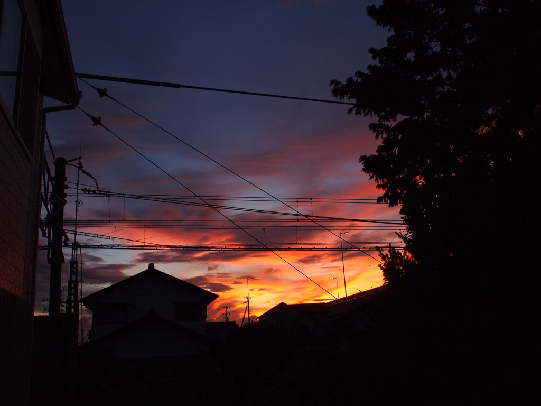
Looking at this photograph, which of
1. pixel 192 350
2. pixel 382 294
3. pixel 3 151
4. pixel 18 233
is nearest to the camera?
pixel 3 151

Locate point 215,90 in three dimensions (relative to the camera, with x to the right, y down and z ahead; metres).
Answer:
(-1.17, -2.39, 8.66)

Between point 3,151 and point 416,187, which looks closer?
point 3,151

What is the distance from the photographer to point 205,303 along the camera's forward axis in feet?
115

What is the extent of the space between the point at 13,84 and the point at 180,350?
2702cm

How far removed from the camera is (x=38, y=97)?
23.2 ft

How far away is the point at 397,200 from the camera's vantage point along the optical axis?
1542 cm

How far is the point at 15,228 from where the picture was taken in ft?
19.6

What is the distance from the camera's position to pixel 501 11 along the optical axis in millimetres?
10805

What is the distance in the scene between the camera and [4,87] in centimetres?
511

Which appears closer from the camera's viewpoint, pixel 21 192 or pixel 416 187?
pixel 21 192

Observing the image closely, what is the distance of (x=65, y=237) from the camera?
20.7 m

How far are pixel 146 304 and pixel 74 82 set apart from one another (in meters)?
29.4

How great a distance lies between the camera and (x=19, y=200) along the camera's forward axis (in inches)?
247

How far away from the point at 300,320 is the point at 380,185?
54.0 metres

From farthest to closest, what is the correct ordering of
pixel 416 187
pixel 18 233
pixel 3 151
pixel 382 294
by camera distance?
1. pixel 416 187
2. pixel 382 294
3. pixel 18 233
4. pixel 3 151

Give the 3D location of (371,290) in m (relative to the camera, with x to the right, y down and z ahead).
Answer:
(3.91, 3.38, 15.73)

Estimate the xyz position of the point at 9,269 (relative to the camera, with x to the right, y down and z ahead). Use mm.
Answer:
(-3657, 935, 5699)

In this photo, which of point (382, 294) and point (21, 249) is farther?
point (382, 294)

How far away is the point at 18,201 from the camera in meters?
6.20

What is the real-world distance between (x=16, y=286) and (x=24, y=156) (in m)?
1.97

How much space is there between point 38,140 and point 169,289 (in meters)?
29.3

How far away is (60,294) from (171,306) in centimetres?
1976
